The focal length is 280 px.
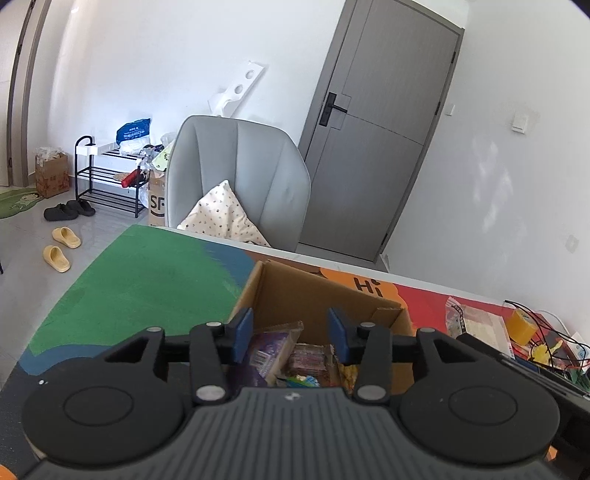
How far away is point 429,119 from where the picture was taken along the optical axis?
1567mm

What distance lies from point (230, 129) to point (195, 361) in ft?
2.647

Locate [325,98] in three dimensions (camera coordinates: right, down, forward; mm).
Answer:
(215, -930, 1529)

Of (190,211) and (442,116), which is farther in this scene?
(442,116)

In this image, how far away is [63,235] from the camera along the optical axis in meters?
1.240

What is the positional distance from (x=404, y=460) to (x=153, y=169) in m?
1.696

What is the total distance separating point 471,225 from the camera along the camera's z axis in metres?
1.123

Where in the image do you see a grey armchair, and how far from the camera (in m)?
[240, 177], 0.814 m

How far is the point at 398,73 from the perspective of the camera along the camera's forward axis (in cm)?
142.5

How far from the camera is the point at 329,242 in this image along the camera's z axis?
203.6 cm

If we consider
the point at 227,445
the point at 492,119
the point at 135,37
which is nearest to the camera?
the point at 227,445

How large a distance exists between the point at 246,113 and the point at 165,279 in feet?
5.018

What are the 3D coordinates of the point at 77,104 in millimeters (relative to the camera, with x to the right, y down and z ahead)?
(-1666, -1113, 1422)

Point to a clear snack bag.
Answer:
(472, 321)

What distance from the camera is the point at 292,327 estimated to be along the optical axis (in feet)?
0.860

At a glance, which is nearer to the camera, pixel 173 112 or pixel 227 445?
pixel 227 445

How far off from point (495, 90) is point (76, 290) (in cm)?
176.0

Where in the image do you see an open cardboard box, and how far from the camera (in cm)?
(295, 292), 26.1 cm

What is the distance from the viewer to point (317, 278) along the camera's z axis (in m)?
0.255

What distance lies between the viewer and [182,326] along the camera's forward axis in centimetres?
27.9
